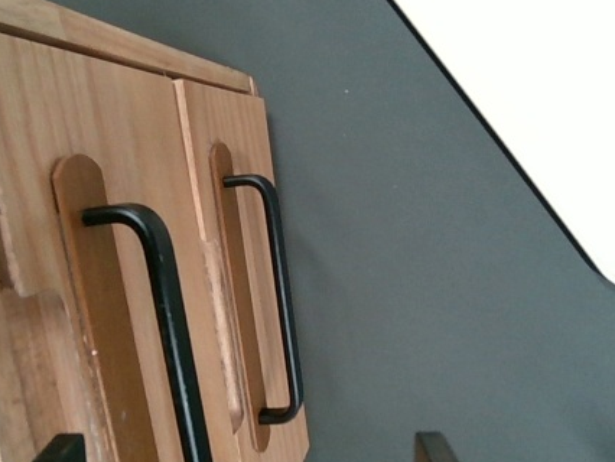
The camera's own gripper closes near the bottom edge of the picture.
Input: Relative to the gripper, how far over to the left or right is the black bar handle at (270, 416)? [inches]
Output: 0.1 in to the right
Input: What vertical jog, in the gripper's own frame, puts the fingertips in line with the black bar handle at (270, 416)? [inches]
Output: 3.4 in down
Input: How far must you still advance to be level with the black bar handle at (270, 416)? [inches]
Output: 8.4 in
